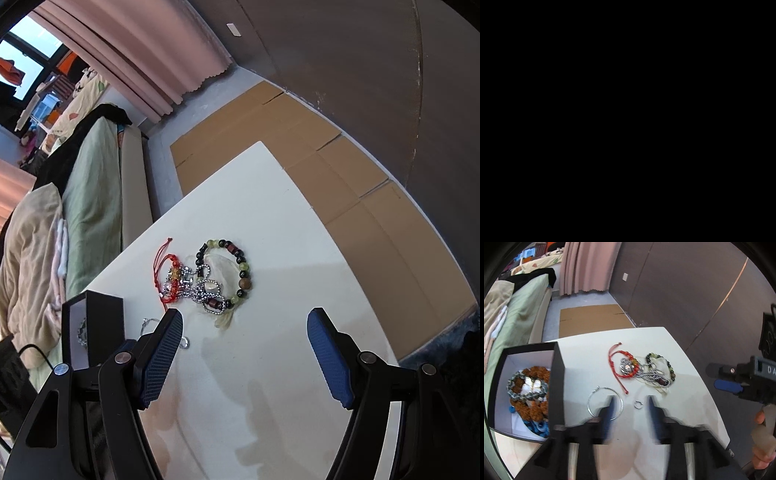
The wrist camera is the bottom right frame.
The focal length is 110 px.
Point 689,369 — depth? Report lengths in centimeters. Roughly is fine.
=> 23 cm from the camera.
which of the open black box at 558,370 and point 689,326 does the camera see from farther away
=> Probably point 689,326.
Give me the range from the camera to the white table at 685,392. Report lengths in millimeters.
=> 194 mm or so.
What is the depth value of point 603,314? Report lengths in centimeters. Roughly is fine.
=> 100 cm or so.
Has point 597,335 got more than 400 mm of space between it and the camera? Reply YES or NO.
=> NO.
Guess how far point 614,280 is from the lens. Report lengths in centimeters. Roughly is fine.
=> It's roughly 113 cm from the lens.
